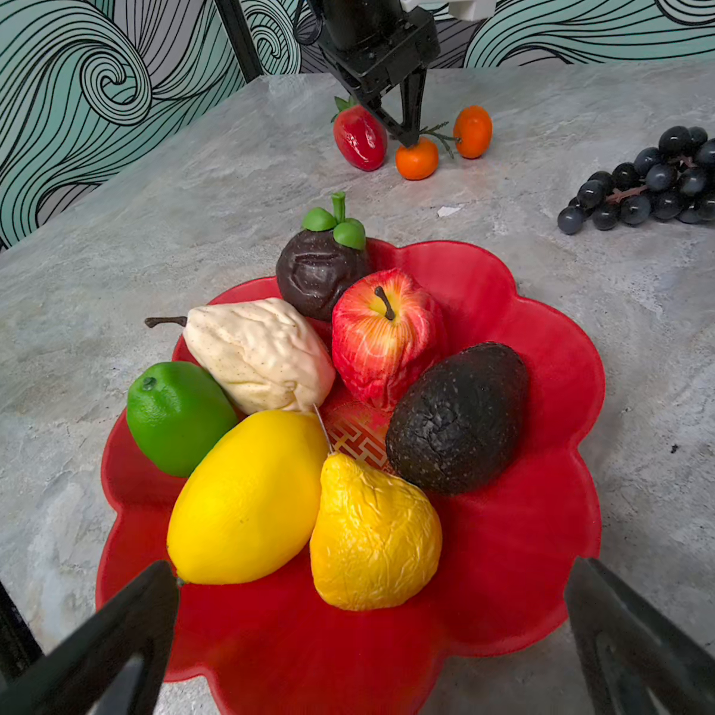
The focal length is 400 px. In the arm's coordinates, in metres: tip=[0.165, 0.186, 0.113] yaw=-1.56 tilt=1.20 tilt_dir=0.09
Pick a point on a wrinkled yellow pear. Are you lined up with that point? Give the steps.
Wrinkled yellow pear: at (374, 538)
Where the gripper would land if lowered vertically: (407, 634)
Offset right in the picture: about -0.009 m
Offset up in the picture: about 0.028 m
Picture right, in the arm's axes = (cos(yaw), sin(yaw)) = (cos(-1.56), sin(-1.56)) = (0.011, -1.000)
Picture up, in the arm's axes = (-sin(yaw), cos(yaw)) = (1.000, 0.011)
Move = offset right * picture right + offset up * picture up = -0.009 * (0.011, -1.000) + 0.028 * (1.000, 0.011) = (0.028, 0.009) m
Goal = tip + move = (0.165, 0.186) + (0.028, 0.009) = (0.193, 0.195) m
Distance to move = sqrt(0.028^2 + 0.009^2) = 0.029 m
Lined up (within 0.02 m)? 0.029 >= 0.02, so no
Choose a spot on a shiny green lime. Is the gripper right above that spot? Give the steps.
Shiny green lime: at (179, 417)
Where the gripper would land if lowered vertically: (407, 634)
Offset right in the picture: about -0.103 m
Offset up in the picture: about 0.084 m
Picture right, in the arm's axes = (cos(yaw), sin(yaw)) = (cos(-1.56), sin(-1.56)) = (0.011, -1.000)
Picture up, in the arm's axes = (-sin(yaw), cos(yaw)) = (1.000, 0.011)
Move = offset right * picture right + offset up * picture up = -0.103 * (0.011, -1.000) + 0.084 * (1.000, 0.011) = (0.083, 0.104) m
Goal = tip + move = (0.165, 0.186) + (0.083, 0.104) = (0.248, 0.290) m
Distance to move = sqrt(0.083^2 + 0.104^2) = 0.133 m
Lined up (within 0.02 m)? 0.133 >= 0.02, so no
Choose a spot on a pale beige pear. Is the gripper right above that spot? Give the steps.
Pale beige pear: at (260, 356)
Where the gripper would land if lowered vertically: (407, 634)
Offset right in the picture: about -0.069 m
Offset up in the picture: about 0.119 m
Picture right, in the arm's axes = (cos(yaw), sin(yaw)) = (cos(-1.56), sin(-1.56)) = (0.011, -1.000)
Picture up, in the arm's axes = (-sin(yaw), cos(yaw)) = (1.000, 0.011)
Move = offset right * picture right + offset up * picture up = -0.069 * (0.011, -1.000) + 0.119 * (1.000, 0.011) = (0.118, 0.070) m
Goal = tip + move = (0.165, 0.186) + (0.118, 0.070) = (0.283, 0.256) m
Distance to move = sqrt(0.118^2 + 0.070^2) = 0.137 m
Lined up (within 0.02 m)? 0.137 >= 0.02, so no
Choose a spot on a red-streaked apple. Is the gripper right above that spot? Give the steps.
Red-streaked apple: at (380, 337)
Where the gripper would land if lowered vertically: (407, 634)
Offset right in the picture: about -0.002 m
Offset up in the picture: about 0.114 m
Picture right, in the arm's axes = (cos(yaw), sin(yaw)) = (cos(-1.56), sin(-1.56)) = (0.011, -1.000)
Picture up, in the arm's axes = (-sin(yaw), cos(yaw)) = (1.000, 0.011)
Move = offset right * picture right + offset up * picture up = -0.002 * (0.011, -1.000) + 0.114 * (1.000, 0.011) = (0.114, 0.003) m
Goal = tip + move = (0.165, 0.186) + (0.114, 0.003) = (0.279, 0.189) m
Distance to move = sqrt(0.114^2 + 0.003^2) = 0.114 m
Lined up (within 0.02 m)? 0.114 >= 0.02, so no
